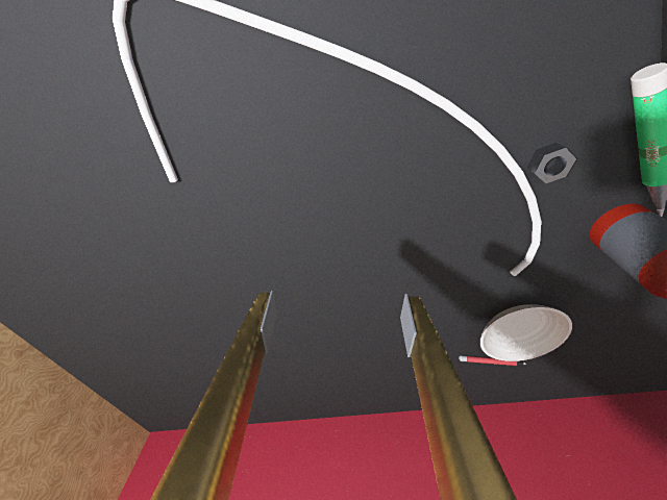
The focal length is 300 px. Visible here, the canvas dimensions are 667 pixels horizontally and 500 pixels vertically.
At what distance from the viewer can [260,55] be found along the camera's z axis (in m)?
0.211

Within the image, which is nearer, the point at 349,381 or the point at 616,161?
the point at 616,161

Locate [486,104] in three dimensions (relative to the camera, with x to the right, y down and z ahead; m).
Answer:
(0.115, -0.110, 0.224)

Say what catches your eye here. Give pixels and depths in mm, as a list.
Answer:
- marker [651, 129]: 216 mm
- bowl [525, 332]: 371 mm
- bottle [635, 244]: 243 mm
- pen [488, 360]: 404 mm
- nut [556, 168]: 245 mm

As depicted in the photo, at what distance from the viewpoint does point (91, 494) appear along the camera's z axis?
1.552 feet

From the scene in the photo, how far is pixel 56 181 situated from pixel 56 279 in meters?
0.142

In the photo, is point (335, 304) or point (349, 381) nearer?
point (335, 304)

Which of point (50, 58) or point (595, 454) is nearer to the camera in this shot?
point (50, 58)

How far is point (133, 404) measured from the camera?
52.8 cm

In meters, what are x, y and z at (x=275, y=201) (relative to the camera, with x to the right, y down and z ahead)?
(-0.054, -0.045, 0.279)

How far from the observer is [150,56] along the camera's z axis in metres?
0.214

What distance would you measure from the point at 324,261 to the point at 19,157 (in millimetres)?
289

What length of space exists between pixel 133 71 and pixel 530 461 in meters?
0.632

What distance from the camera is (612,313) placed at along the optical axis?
0.350 m

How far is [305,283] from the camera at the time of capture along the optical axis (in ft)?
1.116

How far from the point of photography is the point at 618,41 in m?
0.199

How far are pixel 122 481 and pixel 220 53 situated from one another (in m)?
0.696

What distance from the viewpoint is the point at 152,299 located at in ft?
1.196
